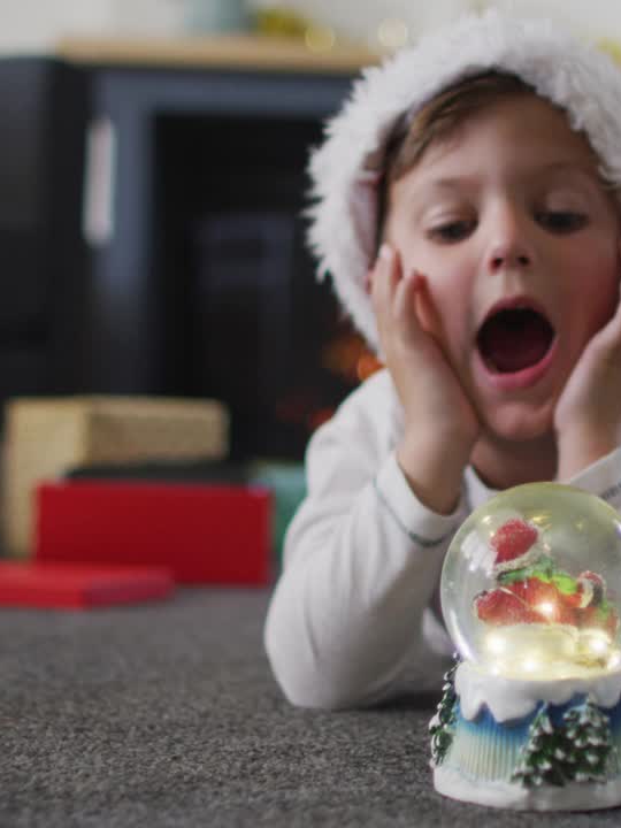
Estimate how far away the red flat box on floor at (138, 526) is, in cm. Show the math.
Edges: (34, 529), (271, 538)
Actual span ≈ 28.7 cm
Span in the image = √((271 − 34)² + (538 − 529)²) = 237 px
Focal length ≈ 1190 px
Depth = focal length × actual span ÷ span in the image = 1190 × 28.7 ÷ 237 = 144.1 cm
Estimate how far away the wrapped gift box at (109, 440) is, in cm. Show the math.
Edges: (1, 447), (228, 447)
Actual span ≈ 32.3 cm
Span in the image = 228 − 1 = 227 px
Depth = focal length × actual span ÷ span in the image = 1190 × 32.3 ÷ 227 = 169.3 cm
